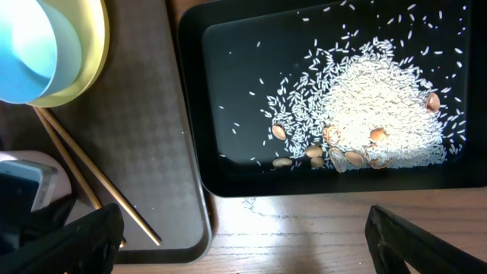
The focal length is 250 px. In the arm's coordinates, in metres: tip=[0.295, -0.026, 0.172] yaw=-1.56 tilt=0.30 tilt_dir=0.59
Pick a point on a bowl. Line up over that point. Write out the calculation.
Bowl: pixel (39, 40)
Where the gripper would land: (270, 139)
Offset right in the picture ≈ -0.277 m
Offset up in the picture ≈ 0.112 m
Picture right, in the arm's axes = (cos(yaw), sin(yaw)) = (cos(-1.56), sin(-1.56)) = (0.011, -1.000)
Picture up, in the arm's axes = (-sin(yaw), cos(yaw)) = (1.000, 0.011)
Move = offset right · picture right + offset up · picture up = -0.277 · (0.011, -1.000) + 0.112 · (1.000, 0.011) = (0.109, 0.278) m
New position = tip + move = (0.295, -0.026) + (0.109, 0.278) = (0.404, 0.252) m
Length of the move = √(0.109² + 0.278²) = 0.299 m
Lined up to begin with (within 0.02 m)? 0.299 ≥ 0.02, so no
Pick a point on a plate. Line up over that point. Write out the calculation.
Plate: pixel (85, 11)
Where the gripper would land: (270, 139)
Offset right in the picture ≈ -0.208 m
Offset up in the picture ≈ 0.140 m
Picture right, in the arm's axes = (cos(yaw), sin(yaw)) = (cos(-1.56), sin(-1.56)) = (0.011, -1.000)
Picture up, in the arm's axes = (-sin(yaw), cos(yaw)) = (1.000, 0.011)
Move = offset right · picture right + offset up · picture up = -0.208 · (0.011, -1.000) + 0.140 · (1.000, 0.011) = (0.138, 0.210) m
New position = tip + move = (0.295, -0.026) + (0.138, 0.210) = (0.433, 0.184) m
Length of the move = √(0.138² + 0.210²) = 0.251 m
Lined up to begin with (within 0.02 m)? 0.251 ≥ 0.02, so no
